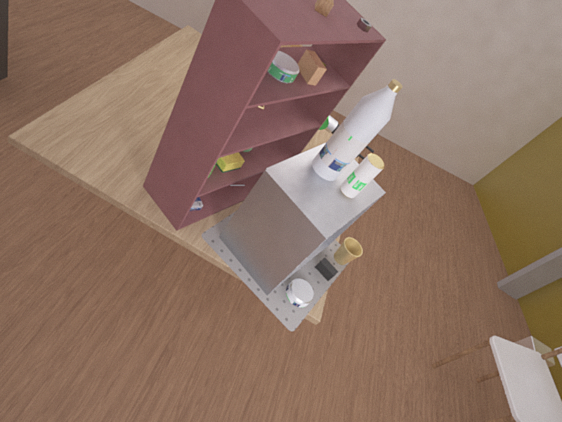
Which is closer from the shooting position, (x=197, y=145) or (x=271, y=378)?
(x=197, y=145)

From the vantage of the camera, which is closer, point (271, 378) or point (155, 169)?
point (155, 169)

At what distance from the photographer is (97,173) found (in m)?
1.128

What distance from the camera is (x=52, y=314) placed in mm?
1565

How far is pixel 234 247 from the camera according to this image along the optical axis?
117.9cm

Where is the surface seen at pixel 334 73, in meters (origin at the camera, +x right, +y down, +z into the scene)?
(0.156, -0.404, 1.149)

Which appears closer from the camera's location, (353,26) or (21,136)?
(353,26)

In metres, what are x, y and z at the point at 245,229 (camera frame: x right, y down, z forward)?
(-0.102, 0.053, 1.119)

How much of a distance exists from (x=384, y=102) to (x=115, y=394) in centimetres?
143.2

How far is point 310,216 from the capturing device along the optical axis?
971mm

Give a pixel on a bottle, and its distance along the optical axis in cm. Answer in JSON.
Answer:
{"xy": [355, 131], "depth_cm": 98.2}

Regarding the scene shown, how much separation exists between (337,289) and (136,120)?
1.581 m

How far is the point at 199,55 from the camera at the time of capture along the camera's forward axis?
0.858 m

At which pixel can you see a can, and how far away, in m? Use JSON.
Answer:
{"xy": [284, 68], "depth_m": 0.935}

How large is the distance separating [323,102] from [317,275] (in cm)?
56.3

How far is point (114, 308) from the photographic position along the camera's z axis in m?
1.695

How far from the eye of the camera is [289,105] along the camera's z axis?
4.044ft

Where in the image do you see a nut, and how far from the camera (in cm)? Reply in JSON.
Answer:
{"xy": [364, 24], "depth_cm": 98.7}

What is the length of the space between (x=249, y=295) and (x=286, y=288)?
90.6 centimetres

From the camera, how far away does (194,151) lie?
0.975 meters
